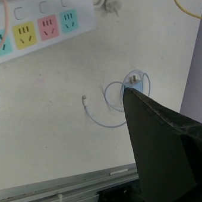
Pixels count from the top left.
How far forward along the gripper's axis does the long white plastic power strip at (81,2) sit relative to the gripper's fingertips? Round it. Moving straight along its axis, the tool tip reaches the level of the long white plastic power strip at (81,2) after 10 inches.
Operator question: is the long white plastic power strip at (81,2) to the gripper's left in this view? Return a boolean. false
